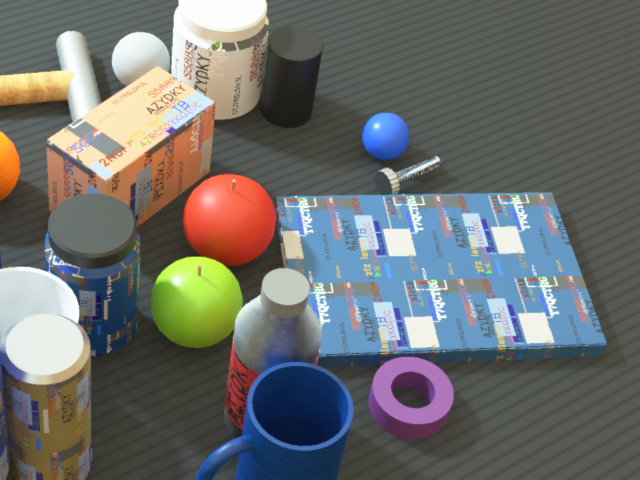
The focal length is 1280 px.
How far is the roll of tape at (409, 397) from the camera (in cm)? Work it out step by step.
Real size ≈ 5.8 cm
Edge pixels: (371, 387), (450, 408)
Size in the image = √((450 - 371)² + (408 - 387)²) = 82 px
Depth = focal length × real size / size in the image = 1280 × 5.8 / 82 = 90.5 cm
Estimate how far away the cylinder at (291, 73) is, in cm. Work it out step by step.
Real size ≈ 8.8 cm
Edge pixels: (285, 127), (297, 26)
Size in the image = √((297 - 285)² + (127 - 26)²) = 102 px
Depth = focal length × real size / size in the image = 1280 × 8.8 / 102 = 110.4 cm
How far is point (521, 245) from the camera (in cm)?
102.6
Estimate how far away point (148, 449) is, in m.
0.871
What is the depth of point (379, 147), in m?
1.069
